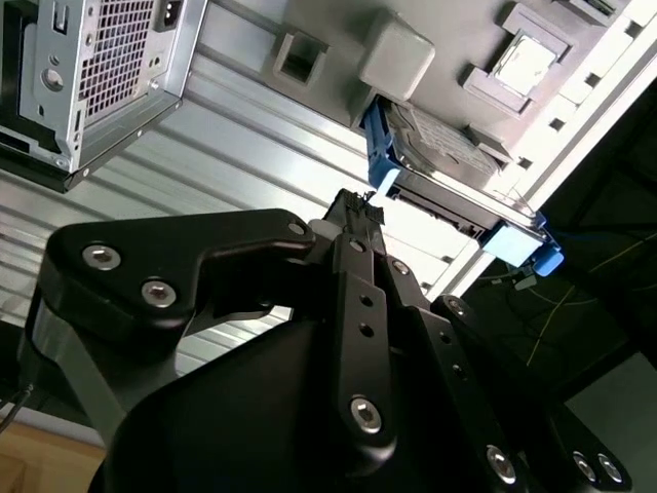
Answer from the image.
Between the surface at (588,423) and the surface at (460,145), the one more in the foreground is the surface at (460,145).
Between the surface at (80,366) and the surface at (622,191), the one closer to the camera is the surface at (80,366).
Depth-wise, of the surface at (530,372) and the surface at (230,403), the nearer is the surface at (230,403).
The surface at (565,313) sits 1.443 metres from the camera.
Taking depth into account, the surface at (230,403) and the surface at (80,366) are 0.028 metres apart.
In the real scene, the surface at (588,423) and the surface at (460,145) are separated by 1.784 metres, point to point.
